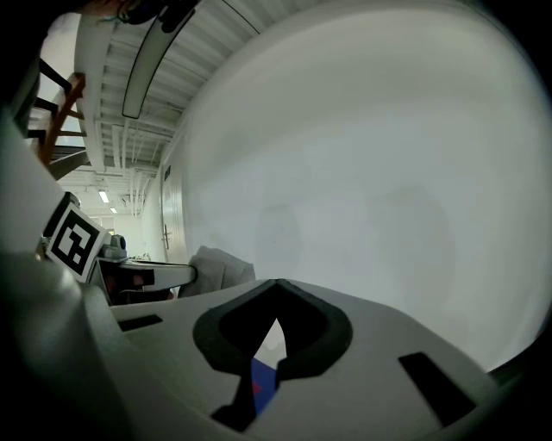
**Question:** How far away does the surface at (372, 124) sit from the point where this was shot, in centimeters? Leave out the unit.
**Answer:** 27.8

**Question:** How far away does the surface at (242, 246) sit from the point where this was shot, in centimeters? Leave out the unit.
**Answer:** 58.3

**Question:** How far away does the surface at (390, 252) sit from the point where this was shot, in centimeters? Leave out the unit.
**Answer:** 27.6

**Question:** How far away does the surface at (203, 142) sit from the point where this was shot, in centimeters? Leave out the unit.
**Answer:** 81.8

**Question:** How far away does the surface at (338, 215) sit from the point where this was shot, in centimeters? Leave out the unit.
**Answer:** 35.4

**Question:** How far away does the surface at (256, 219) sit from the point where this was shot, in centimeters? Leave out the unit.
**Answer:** 52.9

